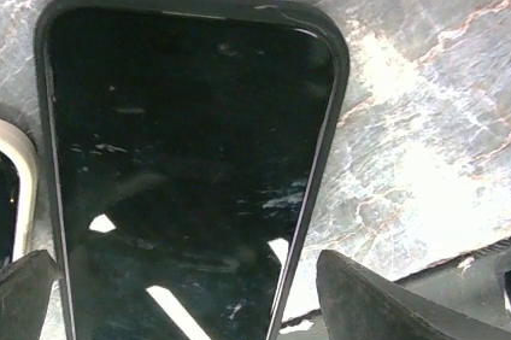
Query: 1 in forward along the gripper axis — would that still leave it short of the phone at x=189, y=104?
Result: No.
